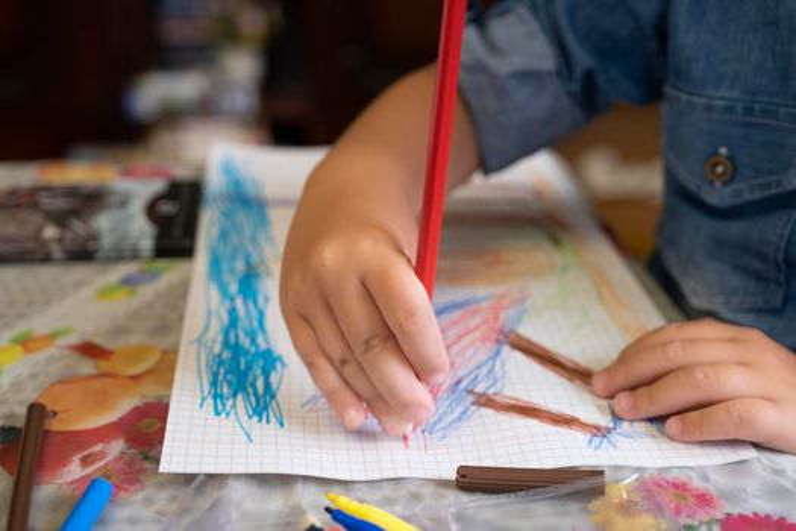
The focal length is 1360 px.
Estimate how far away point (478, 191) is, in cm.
63.6
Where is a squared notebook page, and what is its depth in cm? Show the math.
Location: (475, 305)
Edge pixels: (184, 333), (752, 451)
Size in the image = √((752 - 184)² + (451 - 333)²) = 580 px
Actual size ≈ 21.0 cm
Distance = focal length · actual size / size in the image = 1360 · 21.0 / 580 = 49.2 cm
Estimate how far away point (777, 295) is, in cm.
51.1
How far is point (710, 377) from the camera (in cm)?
43.5
